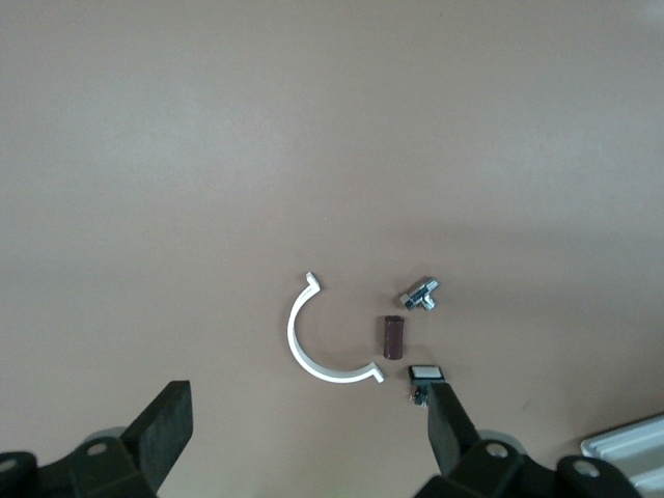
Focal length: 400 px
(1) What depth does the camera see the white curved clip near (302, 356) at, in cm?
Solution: About 61.0 centimeters
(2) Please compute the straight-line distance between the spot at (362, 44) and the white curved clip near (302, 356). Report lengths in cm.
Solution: About 45.6 centimeters
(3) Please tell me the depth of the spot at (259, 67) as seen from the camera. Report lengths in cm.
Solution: About 55.2 centimeters
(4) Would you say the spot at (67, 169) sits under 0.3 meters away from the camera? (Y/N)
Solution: N
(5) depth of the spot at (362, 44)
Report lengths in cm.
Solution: About 54.8 centimeters
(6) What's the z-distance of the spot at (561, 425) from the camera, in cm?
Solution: About 65.4 centimeters
